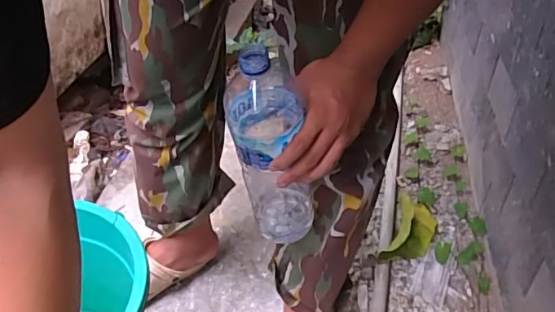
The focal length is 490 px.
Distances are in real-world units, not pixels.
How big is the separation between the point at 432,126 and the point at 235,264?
2.225 feet

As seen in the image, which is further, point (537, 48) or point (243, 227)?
point (243, 227)

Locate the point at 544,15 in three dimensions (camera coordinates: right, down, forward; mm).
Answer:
(453, -239, 833)

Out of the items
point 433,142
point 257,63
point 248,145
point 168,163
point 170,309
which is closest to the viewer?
point 257,63

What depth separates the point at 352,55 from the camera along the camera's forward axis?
530 mm

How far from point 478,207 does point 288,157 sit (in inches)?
28.35

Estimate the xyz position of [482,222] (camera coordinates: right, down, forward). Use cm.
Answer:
(43.7, 14.2, 105.4)

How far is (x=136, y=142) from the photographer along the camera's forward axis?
2.594ft

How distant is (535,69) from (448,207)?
38.2cm

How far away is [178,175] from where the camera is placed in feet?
2.683

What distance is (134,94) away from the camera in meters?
0.716

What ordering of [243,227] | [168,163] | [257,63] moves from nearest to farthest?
[257,63] < [168,163] < [243,227]

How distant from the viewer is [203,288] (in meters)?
0.978

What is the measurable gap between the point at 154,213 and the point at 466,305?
600 mm

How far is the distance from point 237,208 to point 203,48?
56.5 centimetres

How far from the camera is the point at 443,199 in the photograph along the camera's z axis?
114.0 centimetres

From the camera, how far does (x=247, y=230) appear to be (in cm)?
111.6

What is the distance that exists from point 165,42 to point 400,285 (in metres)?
0.633

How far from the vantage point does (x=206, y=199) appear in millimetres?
892

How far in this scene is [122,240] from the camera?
639mm

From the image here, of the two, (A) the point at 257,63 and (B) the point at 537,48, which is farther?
(B) the point at 537,48

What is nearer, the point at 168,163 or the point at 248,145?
the point at 248,145

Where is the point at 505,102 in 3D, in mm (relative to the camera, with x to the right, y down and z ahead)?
(462, -109, 999)
